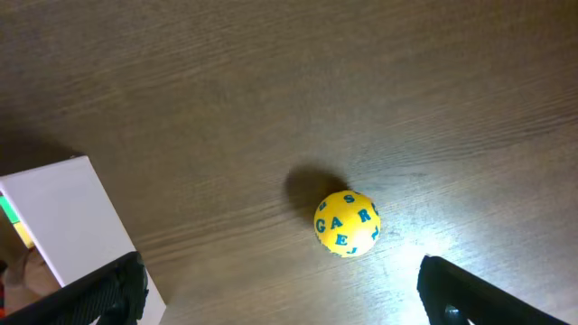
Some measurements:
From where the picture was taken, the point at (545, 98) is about 33.3 centimetres away.
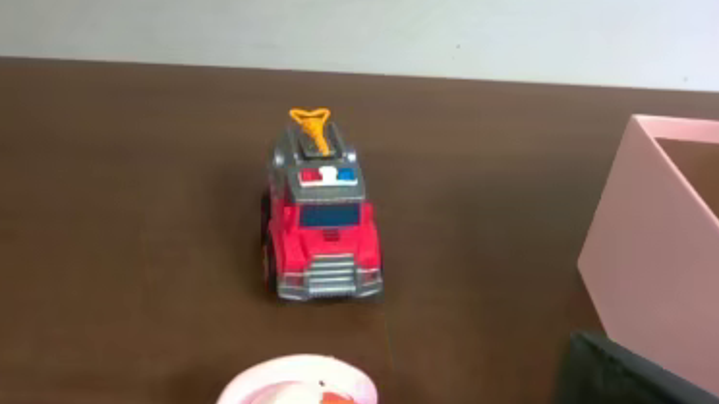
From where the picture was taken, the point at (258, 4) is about 57.7 centimetres away.
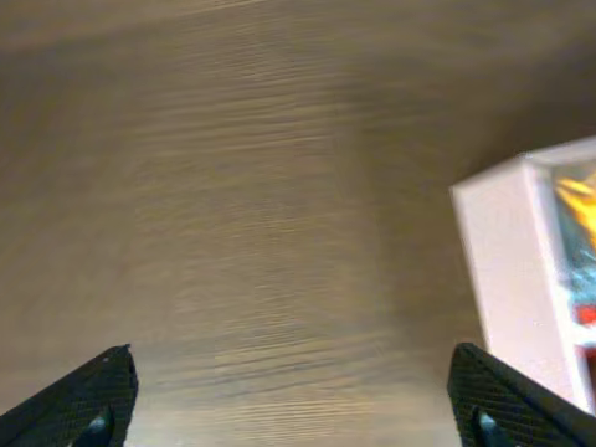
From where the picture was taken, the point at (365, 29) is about 27.9 centimetres away.
